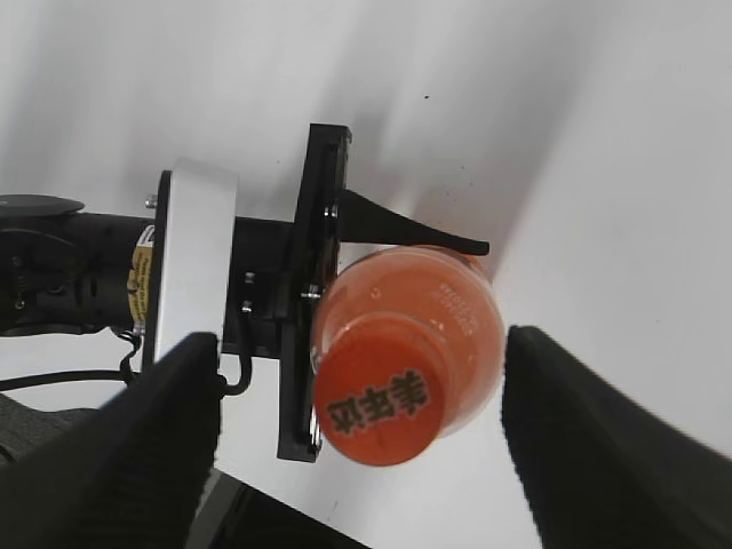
Prompt: Move the end effector until it points at the bottle — how far in each direction, sideways and vertical? (Unit: cm)
Response: 1.0 centimetres to the right / 0.6 centimetres up

Prompt: Robot self-check: advance 30 centimetres in gripper direction; still short of the label at x=138, y=280?
A: No B: Yes
Response: A

Prompt: Report fingertip-to-orange cap range. (Unit: cm)
Response: 0.7 centimetres

Prompt: You're trying to reach the label at x=138, y=280. Move left or right?
A: left B: right
Response: A

